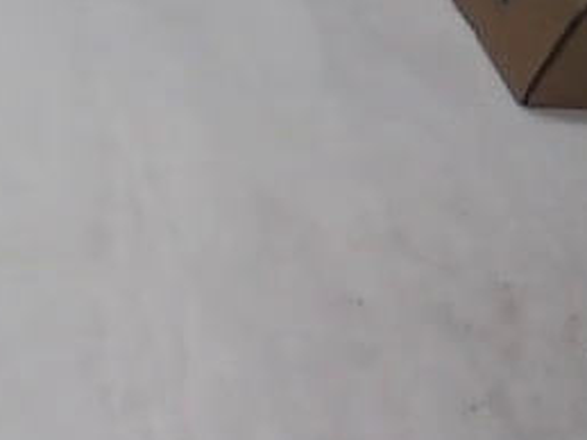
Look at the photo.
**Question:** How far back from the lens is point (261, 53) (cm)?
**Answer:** 42.1 cm.

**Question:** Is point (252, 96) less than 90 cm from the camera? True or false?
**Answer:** True.

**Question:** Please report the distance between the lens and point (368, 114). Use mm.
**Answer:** 418 mm.

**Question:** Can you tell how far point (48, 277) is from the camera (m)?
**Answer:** 0.308 m.

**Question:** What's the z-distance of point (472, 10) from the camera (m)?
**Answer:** 0.479 m.

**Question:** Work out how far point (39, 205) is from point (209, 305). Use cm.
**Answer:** 5.8 cm.

